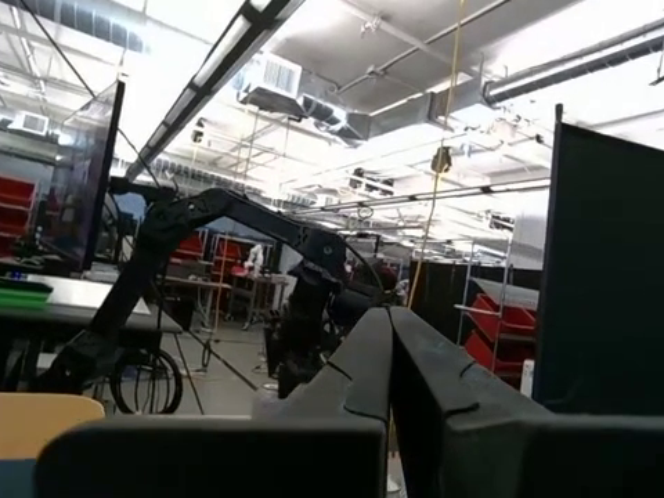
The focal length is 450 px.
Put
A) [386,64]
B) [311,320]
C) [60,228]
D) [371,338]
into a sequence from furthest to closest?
1. [386,64]
2. [60,228]
3. [311,320]
4. [371,338]

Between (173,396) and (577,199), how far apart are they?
146.6cm

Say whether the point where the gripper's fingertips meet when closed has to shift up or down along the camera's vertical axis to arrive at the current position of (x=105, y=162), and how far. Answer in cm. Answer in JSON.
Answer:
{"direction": "up", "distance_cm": 20.7}

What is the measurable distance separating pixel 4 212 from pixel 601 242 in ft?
18.075

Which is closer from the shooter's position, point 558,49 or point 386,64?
point 558,49

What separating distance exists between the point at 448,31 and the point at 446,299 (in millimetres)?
2844

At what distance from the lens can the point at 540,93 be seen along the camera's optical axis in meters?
3.313

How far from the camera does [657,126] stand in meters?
3.363

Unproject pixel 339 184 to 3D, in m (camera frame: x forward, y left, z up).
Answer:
(5.513, -0.095, 0.788)

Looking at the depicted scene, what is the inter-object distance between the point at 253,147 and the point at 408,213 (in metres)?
2.004

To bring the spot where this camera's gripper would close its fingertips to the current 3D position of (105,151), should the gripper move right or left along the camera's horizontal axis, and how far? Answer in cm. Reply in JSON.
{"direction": "left", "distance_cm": 50.5}

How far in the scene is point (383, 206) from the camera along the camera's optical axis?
5498mm

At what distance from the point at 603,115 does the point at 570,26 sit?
38.52 inches

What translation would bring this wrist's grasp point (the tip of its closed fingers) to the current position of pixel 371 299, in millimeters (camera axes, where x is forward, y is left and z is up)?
(599, -50, -60)

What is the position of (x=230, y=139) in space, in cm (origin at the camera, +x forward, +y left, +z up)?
(506.7, 114.2, 123.6)

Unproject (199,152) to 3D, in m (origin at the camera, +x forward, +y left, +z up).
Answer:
(5.041, 1.476, 1.075)

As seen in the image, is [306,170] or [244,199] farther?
[306,170]

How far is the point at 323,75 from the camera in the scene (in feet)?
12.787

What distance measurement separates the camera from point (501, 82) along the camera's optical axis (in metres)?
3.193

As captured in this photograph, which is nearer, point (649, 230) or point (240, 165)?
point (649, 230)

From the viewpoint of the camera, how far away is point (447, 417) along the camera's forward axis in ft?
0.197

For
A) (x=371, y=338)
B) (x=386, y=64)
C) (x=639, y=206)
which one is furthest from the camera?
(x=386, y=64)

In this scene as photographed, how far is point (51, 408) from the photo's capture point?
562mm

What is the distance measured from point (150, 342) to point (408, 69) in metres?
3.140

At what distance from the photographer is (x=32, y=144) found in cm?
457.2

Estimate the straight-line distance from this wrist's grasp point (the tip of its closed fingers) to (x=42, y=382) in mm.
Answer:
722

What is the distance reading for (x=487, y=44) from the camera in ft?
10.166
